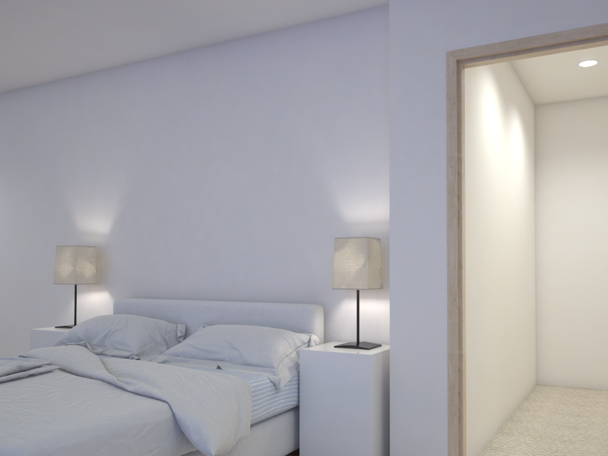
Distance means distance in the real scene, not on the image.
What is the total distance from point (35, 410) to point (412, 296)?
1697 mm

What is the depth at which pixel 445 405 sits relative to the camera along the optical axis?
2701 mm

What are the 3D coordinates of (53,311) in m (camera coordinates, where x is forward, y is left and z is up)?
(4.55, 1.95, -0.65)

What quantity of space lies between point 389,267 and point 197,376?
1.07 metres

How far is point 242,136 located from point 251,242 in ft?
2.23

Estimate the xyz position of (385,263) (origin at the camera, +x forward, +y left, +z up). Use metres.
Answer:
(3.22, -0.45, -0.20)

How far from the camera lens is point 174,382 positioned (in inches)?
94.3

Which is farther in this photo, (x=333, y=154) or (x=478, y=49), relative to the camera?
(x=333, y=154)

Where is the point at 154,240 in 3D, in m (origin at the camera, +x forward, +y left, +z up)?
(4.08, 1.04, -0.09)

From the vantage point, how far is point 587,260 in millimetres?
4951

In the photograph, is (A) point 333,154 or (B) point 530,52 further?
(A) point 333,154

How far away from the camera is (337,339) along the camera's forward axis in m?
3.33

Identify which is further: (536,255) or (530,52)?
(536,255)

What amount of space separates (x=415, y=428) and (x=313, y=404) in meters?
0.52

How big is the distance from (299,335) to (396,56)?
1537 mm

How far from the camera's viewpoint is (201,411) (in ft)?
7.25

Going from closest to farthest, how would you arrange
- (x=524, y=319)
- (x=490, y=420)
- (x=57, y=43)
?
(x=490, y=420) < (x=57, y=43) < (x=524, y=319)

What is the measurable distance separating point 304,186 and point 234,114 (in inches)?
28.5

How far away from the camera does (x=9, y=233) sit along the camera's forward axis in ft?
16.0

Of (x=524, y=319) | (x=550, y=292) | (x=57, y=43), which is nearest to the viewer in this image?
(x=57, y=43)

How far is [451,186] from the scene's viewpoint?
2760 millimetres

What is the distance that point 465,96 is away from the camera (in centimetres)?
302

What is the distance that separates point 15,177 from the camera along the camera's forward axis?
4.87 metres
